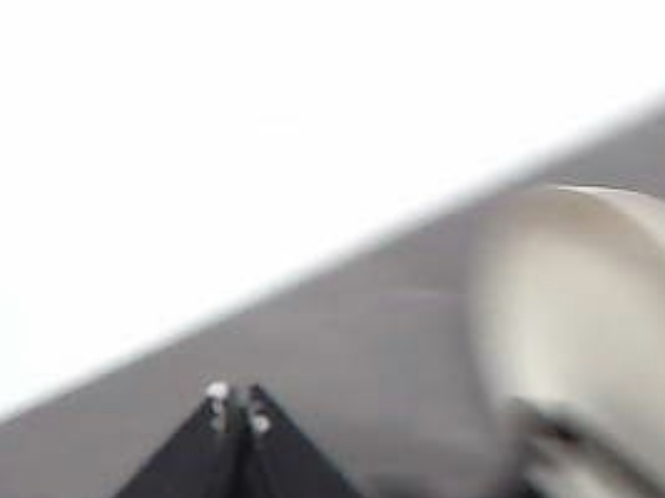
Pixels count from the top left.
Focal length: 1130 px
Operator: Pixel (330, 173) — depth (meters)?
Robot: 0.943 m or so.
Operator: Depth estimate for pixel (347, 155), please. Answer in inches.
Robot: Looks like 37.2 in.
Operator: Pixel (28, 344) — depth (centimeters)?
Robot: It's about 85.2 cm away.
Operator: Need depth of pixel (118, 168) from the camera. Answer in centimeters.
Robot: Estimated at 83.4 cm.
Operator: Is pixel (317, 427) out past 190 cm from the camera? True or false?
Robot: false
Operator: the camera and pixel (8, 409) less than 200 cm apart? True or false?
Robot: true
